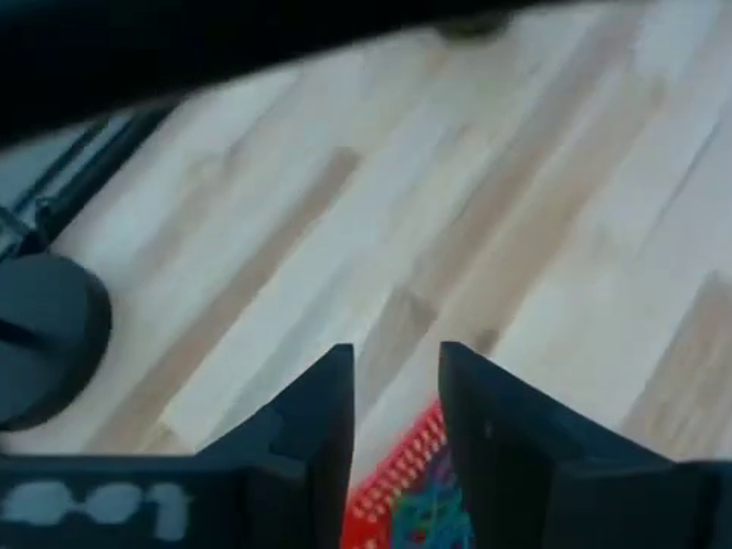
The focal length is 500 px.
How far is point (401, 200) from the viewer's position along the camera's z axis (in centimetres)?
40.3

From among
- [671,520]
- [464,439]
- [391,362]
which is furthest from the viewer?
[391,362]

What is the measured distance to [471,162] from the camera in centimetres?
40.4

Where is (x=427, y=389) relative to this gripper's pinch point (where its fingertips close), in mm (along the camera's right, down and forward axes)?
(34, 57, 224)

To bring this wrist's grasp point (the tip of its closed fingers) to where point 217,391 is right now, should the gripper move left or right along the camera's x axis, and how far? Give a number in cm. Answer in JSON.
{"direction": "left", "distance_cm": 12.0}

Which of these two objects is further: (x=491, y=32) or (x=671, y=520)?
(x=491, y=32)

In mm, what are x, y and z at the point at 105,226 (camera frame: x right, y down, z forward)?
(-249, -46, 466)

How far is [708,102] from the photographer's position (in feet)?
1.24

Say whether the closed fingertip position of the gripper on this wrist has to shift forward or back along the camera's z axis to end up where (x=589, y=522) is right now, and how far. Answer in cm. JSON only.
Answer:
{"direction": "back", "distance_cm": 5.7}

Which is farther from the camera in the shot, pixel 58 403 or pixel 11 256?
pixel 11 256

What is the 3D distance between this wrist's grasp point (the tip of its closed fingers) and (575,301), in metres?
0.26

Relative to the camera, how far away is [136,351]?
0.40 metres

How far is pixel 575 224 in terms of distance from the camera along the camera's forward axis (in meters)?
0.36

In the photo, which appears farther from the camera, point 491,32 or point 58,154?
point 58,154

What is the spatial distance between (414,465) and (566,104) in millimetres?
309

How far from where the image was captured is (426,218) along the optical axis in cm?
39.1

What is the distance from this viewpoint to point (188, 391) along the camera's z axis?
37.2 centimetres

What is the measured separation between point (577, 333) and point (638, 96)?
207mm

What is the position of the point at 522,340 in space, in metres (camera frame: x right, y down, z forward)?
(0.105, 0.045, 0.333)

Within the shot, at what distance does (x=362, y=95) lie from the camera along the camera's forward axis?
46.4 cm

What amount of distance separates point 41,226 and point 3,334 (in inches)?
4.55

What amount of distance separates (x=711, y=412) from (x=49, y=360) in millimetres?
463

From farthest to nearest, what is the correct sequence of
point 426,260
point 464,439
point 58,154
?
point 58,154 → point 426,260 → point 464,439

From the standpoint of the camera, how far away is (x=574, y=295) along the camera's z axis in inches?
13.33

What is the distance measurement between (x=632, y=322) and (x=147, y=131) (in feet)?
1.56

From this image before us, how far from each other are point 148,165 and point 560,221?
1.269ft

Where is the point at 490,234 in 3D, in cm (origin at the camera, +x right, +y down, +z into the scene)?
(9.3, -3.0, 37.3)
